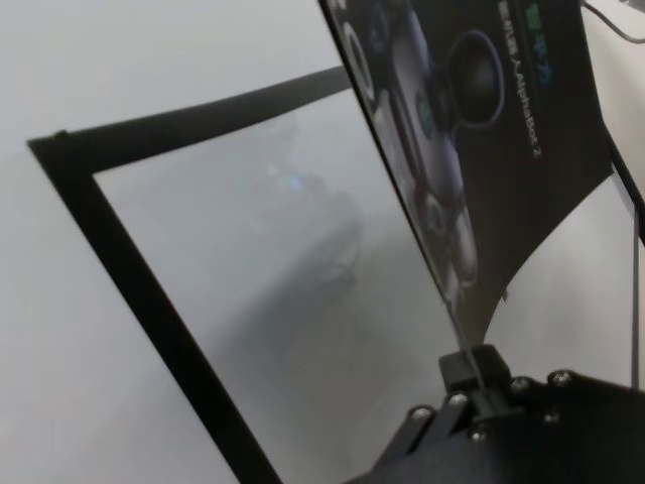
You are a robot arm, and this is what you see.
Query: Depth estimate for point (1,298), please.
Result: That's 11.2 inches.
